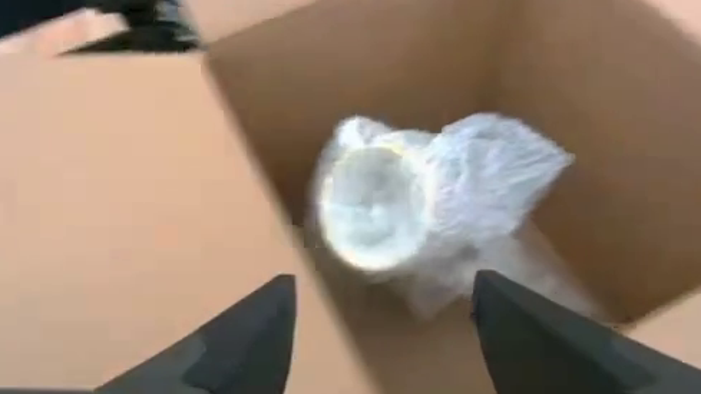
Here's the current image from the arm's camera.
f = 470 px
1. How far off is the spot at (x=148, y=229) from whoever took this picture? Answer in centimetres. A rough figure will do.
19 centimetres
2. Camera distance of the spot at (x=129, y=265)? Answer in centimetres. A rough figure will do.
18 centimetres
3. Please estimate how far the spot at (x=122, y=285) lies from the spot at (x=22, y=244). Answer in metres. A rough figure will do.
0.05 metres
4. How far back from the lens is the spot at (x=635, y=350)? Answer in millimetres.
68 millimetres
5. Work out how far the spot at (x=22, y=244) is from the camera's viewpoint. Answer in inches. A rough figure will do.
7 inches
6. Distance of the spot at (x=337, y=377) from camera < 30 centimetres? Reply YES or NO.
YES
